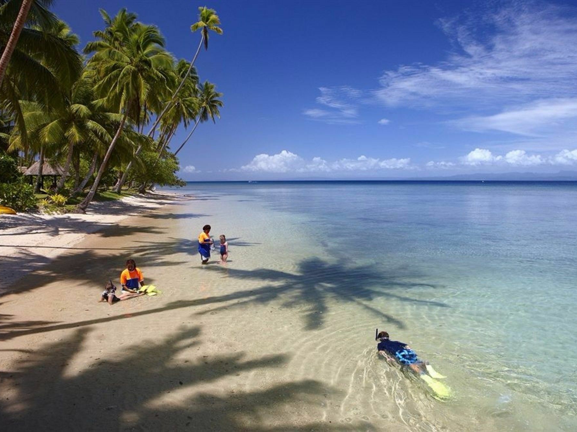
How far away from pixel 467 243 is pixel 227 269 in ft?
41.9

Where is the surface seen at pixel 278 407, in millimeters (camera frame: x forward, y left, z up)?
(4768, 136, -2498)

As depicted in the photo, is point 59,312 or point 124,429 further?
point 59,312

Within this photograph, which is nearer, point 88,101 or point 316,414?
point 316,414

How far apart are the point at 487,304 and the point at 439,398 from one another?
5136 mm

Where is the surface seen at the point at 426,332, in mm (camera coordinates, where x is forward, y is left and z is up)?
(7503, -2819, -2389)

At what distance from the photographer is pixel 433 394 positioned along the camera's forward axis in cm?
527

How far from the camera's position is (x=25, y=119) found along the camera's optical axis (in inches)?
965

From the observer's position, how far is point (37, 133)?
25647 millimetres

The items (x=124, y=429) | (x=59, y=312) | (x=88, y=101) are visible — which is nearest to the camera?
(x=124, y=429)

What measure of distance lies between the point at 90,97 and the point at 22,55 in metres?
16.1

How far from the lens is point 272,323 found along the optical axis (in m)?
7.72

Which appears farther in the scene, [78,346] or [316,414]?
[78,346]

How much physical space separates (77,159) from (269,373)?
3441 centimetres

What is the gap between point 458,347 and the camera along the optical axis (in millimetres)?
6845

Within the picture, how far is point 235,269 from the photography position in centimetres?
1231

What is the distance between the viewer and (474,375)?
19.3 ft

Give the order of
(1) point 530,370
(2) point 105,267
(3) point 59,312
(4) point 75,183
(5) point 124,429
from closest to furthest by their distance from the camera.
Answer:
1. (5) point 124,429
2. (1) point 530,370
3. (3) point 59,312
4. (2) point 105,267
5. (4) point 75,183

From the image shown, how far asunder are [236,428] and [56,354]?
346 centimetres

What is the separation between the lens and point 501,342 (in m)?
7.13

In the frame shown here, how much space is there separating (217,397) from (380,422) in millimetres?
2130

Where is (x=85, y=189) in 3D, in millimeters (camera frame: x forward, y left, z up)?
(37951, 21139, 2735)

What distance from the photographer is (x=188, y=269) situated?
39.7 feet
